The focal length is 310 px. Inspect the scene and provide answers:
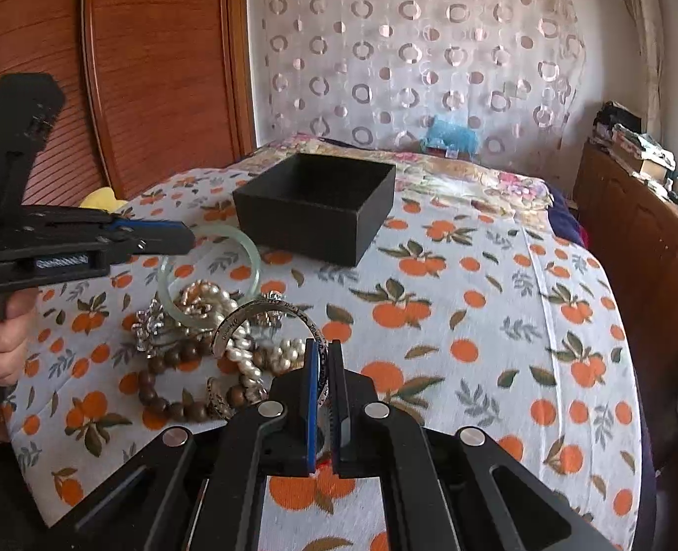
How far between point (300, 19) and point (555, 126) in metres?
1.904

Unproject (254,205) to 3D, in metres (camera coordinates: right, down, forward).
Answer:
(-0.078, -0.065, 0.270)

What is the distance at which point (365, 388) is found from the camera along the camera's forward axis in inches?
3.60

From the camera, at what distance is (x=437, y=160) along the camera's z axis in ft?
4.287

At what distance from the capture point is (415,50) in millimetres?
1557

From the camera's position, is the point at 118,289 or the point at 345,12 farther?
the point at 345,12

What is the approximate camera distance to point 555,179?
5.504 feet

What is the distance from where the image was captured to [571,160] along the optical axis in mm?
1552

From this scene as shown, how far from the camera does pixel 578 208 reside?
1584mm

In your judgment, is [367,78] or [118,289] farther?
[367,78]

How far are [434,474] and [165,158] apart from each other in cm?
124.5

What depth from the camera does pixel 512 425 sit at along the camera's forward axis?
0.504 ft

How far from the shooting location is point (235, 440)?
0.066m

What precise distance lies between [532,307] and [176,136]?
124.8cm

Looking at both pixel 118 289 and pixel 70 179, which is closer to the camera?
pixel 118 289

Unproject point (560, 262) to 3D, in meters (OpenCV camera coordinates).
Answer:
(0.251, -0.015, 0.279)

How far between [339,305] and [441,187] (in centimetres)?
105.8
